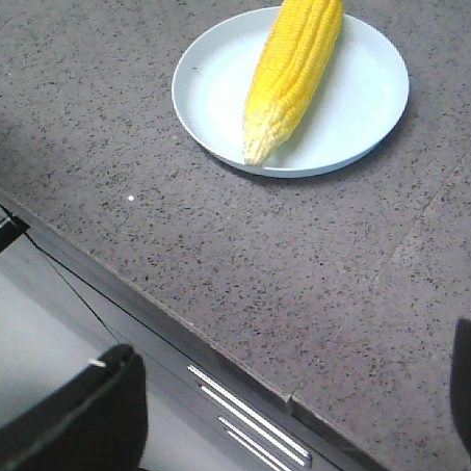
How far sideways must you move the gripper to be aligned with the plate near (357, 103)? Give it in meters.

Compared with the fingertips, the plate near (357, 103) sits off to the side by 0.047 m to the right.

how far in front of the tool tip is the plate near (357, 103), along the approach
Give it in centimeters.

Counting only the direction the gripper points, the plate near (357, 103) is ahead of the jaw tips by 32.4 cm.

